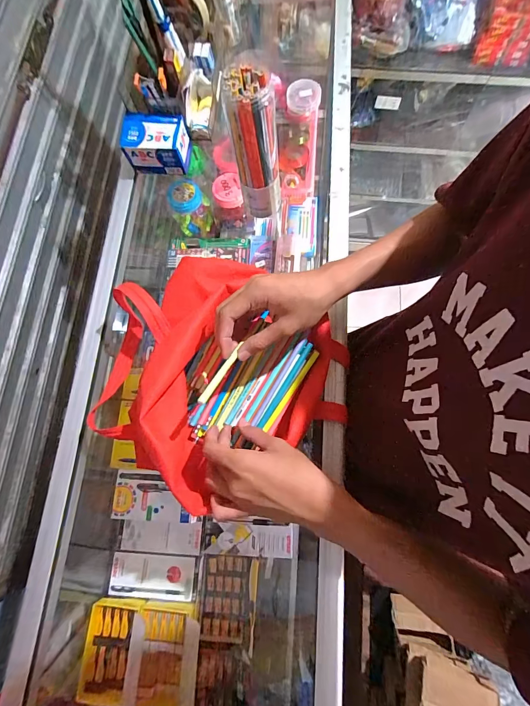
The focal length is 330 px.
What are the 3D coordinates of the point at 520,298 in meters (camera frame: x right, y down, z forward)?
(0.167, -0.035, 0.214)

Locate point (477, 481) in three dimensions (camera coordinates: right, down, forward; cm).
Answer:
(15.9, 9.6, 24.4)

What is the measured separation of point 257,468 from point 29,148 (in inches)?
36.44

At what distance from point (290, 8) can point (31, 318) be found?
3.110 feet

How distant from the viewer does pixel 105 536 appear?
0.58 metres

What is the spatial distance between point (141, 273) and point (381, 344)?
1.787 ft

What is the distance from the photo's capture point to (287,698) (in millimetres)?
719

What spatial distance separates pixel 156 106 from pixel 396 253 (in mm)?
421

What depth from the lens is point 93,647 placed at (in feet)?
1.71

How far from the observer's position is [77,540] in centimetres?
57.4

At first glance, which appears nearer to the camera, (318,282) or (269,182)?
(318,282)

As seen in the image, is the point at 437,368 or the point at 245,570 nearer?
the point at 437,368

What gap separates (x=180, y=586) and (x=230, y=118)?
68.2 centimetres

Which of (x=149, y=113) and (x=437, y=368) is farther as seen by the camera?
(x=149, y=113)

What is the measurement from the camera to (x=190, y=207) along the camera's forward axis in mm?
680

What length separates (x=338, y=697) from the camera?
80.2cm

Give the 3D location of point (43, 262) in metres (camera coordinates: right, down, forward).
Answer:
(-0.553, -0.225, 0.842)

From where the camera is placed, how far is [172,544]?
577 mm

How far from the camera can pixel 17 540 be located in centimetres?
79.0

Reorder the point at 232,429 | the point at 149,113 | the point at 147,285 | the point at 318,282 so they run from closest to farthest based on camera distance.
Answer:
the point at 318,282 → the point at 232,429 → the point at 149,113 → the point at 147,285

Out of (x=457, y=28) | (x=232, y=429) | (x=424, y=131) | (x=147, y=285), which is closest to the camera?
(x=232, y=429)

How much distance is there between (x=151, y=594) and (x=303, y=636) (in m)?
0.60

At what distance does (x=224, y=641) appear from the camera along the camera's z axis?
0.55m
